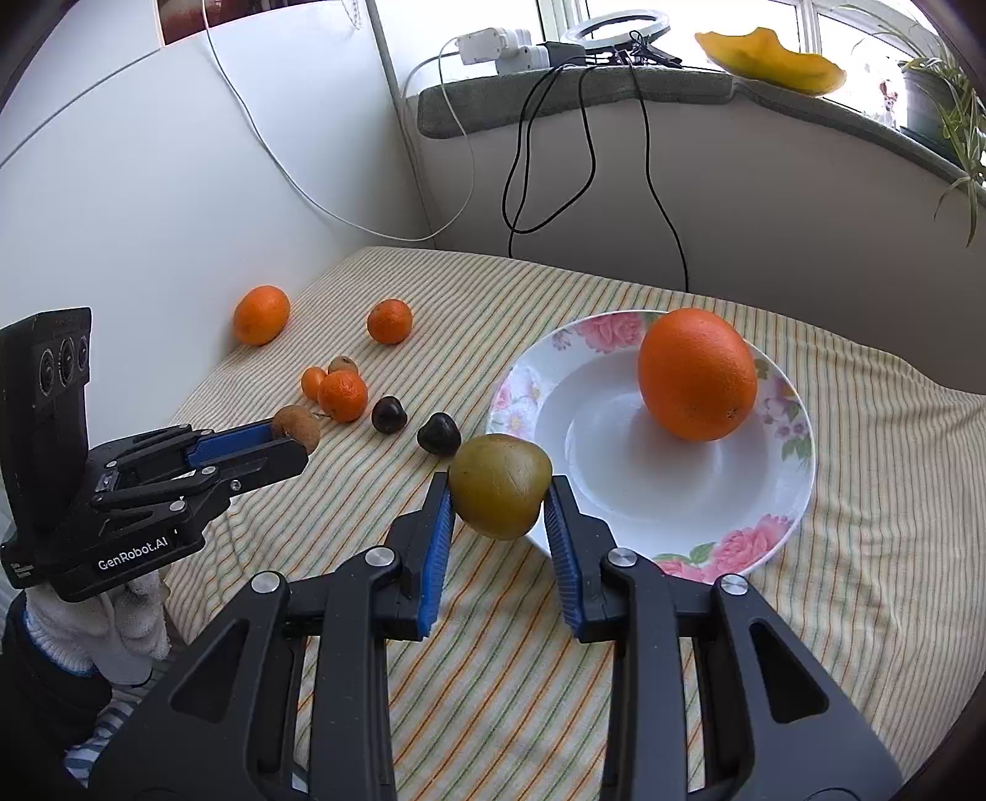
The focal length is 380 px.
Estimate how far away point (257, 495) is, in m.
0.223
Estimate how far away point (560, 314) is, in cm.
29.7
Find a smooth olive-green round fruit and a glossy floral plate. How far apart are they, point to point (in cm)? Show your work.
Smooth olive-green round fruit: pixel (500, 483), depth ~ 10.3 cm
Glossy floral plate: pixel (795, 493), depth ~ 13.1 cm
Offset across the image ~ 14.1 cm
Depth offset = 13.1 - 10.3 = 2.8 cm
Distance = sqrt(offset across the image**2 + depth offset**2) = sqrt(14.1**2 + 2.8**2) = 14.4 cm
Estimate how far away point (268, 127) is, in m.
0.310
